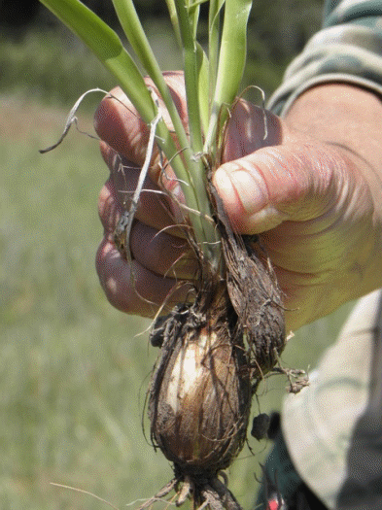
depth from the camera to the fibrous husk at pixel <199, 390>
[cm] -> Around 48.5 cm.
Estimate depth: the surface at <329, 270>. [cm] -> It's 52.9 cm away.
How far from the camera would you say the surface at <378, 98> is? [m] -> Depth: 0.611 m.
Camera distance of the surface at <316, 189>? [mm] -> It's 474 mm away.
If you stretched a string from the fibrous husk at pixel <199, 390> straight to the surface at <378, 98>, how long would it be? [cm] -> About 21.5 cm apart.
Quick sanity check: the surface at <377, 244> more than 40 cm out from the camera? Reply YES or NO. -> YES.
